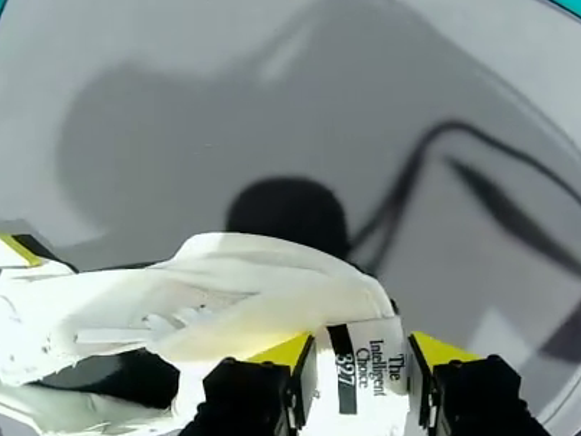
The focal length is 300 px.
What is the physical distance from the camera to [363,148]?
0.179 m

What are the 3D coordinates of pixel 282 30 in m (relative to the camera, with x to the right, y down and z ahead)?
(-0.012, -0.121, 0.173)

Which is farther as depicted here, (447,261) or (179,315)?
(447,261)

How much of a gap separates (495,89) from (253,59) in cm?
17.9

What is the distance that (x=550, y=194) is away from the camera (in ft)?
0.613

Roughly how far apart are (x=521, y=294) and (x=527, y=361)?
7.7 centimetres

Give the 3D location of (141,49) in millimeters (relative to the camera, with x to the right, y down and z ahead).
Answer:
(-110, -112, 169)

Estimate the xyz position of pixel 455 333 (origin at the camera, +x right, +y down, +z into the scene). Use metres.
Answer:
(0.117, 0.086, 0.188)

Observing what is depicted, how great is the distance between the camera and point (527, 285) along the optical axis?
19.0cm

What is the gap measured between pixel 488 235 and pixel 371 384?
0.481ft

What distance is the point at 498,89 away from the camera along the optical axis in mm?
180

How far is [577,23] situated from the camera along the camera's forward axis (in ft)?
0.586

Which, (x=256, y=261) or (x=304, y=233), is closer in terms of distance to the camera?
(x=256, y=261)

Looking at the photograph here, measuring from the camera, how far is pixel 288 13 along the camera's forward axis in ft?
0.565

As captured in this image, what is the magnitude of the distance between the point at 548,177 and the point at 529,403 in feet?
0.775

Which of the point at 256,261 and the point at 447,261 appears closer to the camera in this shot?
the point at 256,261

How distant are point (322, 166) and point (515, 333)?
0.693 ft

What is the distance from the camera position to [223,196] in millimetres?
177

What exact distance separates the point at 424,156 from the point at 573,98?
19.8 cm

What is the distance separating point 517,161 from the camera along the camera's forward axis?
0.184 meters

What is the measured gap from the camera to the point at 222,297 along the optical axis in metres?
0.154
